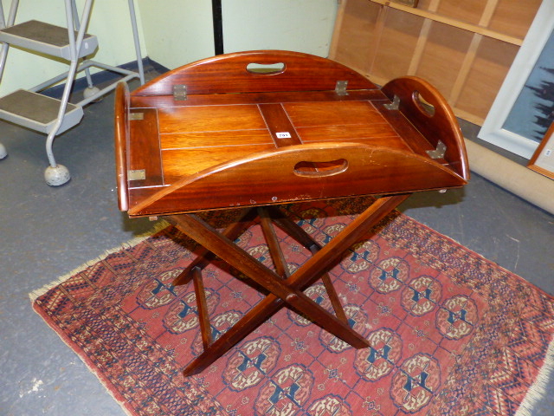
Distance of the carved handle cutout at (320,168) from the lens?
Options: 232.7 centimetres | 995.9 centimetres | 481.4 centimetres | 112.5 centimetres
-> 112.5 centimetres
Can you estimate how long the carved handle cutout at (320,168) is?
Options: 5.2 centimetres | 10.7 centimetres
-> 10.7 centimetres
